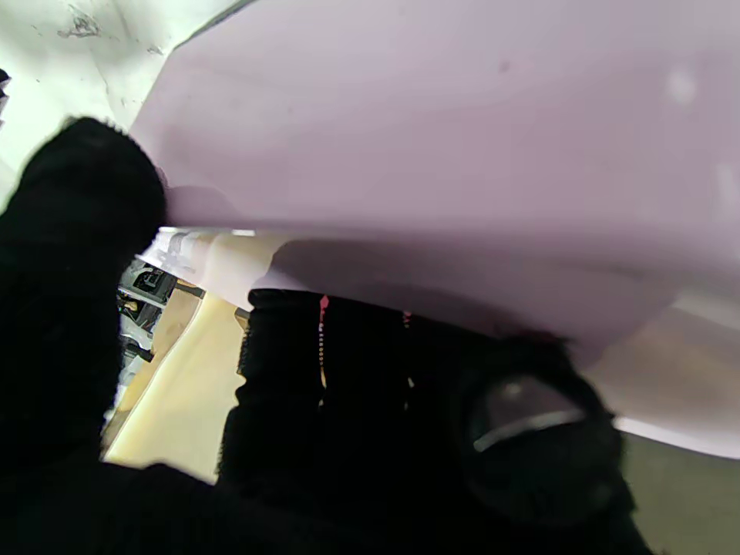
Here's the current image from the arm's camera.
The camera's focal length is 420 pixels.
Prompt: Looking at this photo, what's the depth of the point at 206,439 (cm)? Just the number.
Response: 62.3

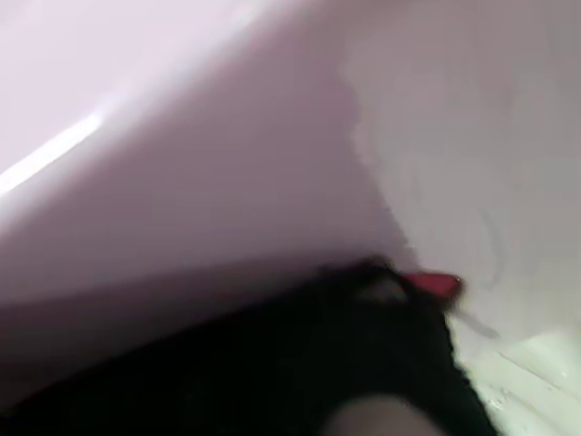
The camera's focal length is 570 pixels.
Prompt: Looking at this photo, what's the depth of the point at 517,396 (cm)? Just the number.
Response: 31.3

